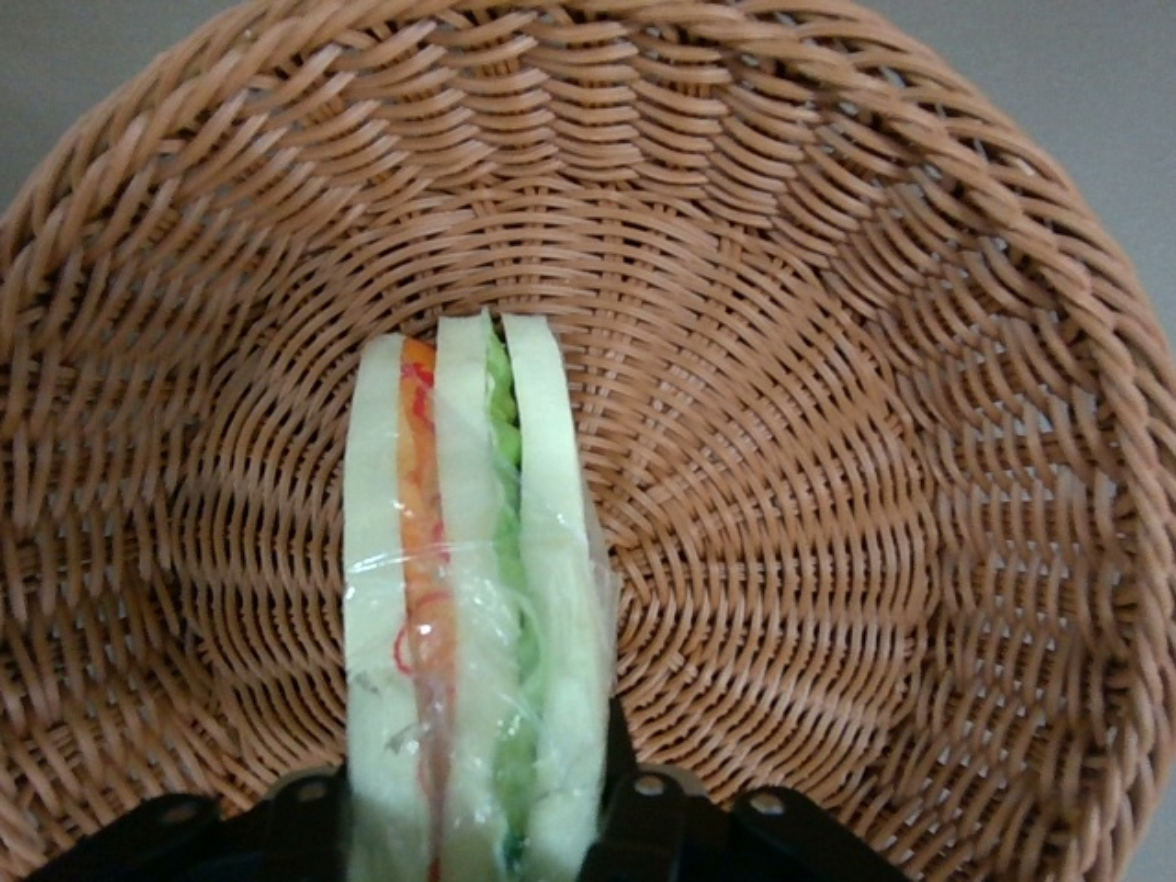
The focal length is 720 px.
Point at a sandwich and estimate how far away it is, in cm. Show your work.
Location: (473, 609)
Edges: (344, 595), (612, 595)
Apparent span = 612 - 344 = 268 px
True span ≈ 5.1 cm
Depth = focal length · true span / apparent span = 720 · 5.1 / 268 = 13.7 cm
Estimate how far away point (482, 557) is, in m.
0.136
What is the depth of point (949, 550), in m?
0.196
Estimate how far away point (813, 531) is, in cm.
19.6
